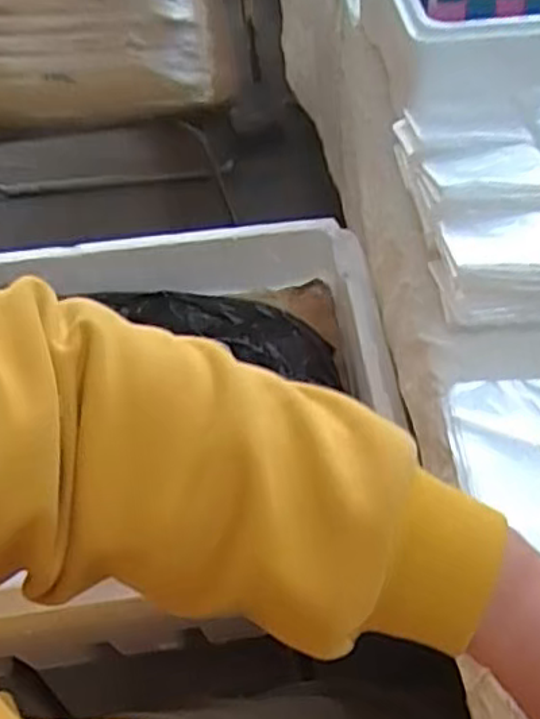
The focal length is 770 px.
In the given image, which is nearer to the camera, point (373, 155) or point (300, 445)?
point (300, 445)

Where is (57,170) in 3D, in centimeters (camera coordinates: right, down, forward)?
(-38.2, -33.2, 153.4)

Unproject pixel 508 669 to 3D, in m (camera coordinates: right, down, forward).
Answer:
(0.094, 0.123, 0.283)

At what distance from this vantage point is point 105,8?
116.1 cm

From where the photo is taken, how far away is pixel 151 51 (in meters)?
1.095

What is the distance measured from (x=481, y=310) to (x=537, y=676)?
0.271 meters

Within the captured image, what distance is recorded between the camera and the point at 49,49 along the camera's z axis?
3.668 feet

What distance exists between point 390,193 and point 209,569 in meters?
0.403

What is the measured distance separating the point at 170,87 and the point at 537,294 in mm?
677

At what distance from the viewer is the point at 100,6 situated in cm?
116.7

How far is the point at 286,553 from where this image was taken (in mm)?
282

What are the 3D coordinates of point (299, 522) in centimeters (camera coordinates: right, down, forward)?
(1.2, 6.3, 28.6)

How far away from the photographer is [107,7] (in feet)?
3.819

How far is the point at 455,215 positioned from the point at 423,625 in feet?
1.035

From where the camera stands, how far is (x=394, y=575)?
285mm

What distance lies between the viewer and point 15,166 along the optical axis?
151.5 cm

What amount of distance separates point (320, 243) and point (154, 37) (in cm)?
57.7

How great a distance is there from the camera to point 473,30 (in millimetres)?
582

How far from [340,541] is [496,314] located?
26.6 centimetres
